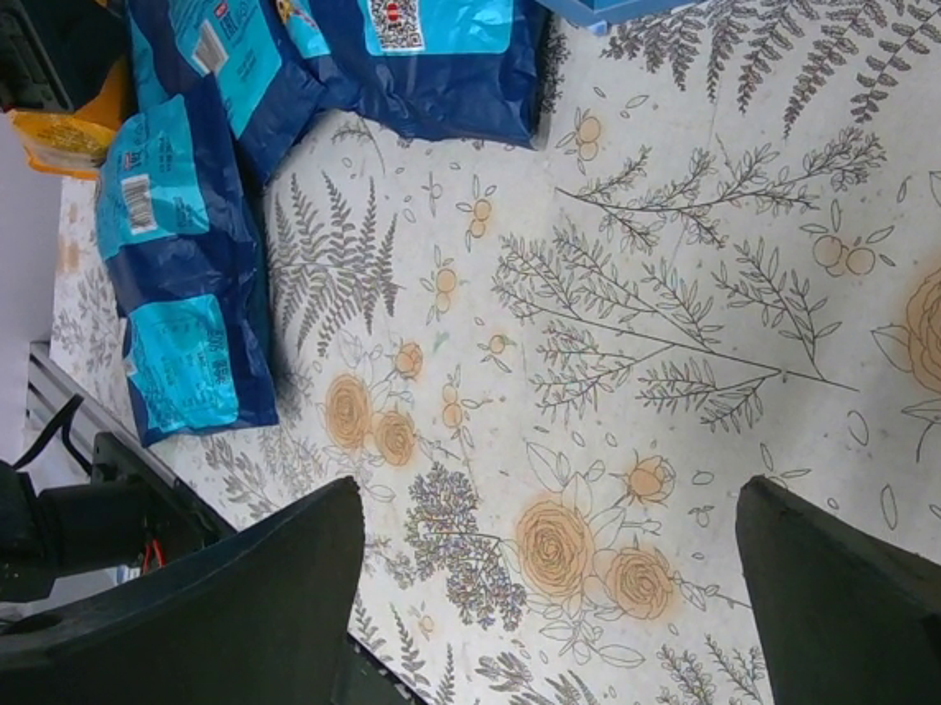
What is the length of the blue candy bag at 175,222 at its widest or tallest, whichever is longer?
Looks like 18.4 cm.
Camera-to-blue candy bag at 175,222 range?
39.6 cm.
